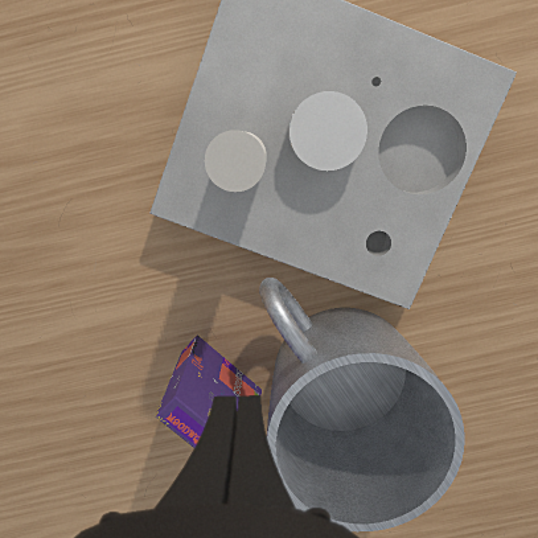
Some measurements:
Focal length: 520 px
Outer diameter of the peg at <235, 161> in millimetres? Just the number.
27
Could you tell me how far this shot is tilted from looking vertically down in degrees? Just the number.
14
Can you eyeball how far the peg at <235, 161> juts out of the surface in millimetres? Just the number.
62
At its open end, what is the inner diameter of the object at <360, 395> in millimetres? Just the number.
89
